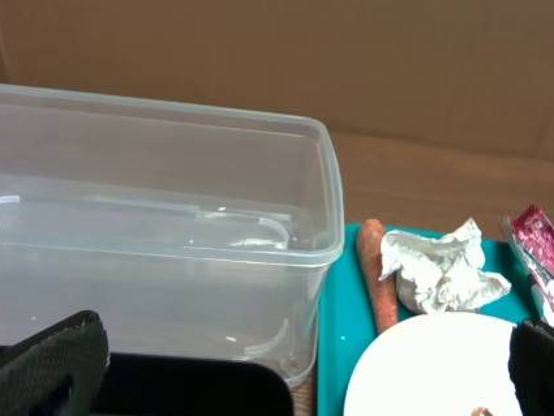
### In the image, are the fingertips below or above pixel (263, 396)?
above

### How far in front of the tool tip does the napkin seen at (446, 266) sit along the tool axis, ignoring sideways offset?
around 7.3 in

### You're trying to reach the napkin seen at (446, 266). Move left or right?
right

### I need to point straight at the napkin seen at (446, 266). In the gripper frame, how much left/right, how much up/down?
right by 4.0 in, down by 4.8 in

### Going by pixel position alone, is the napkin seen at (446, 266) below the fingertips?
no

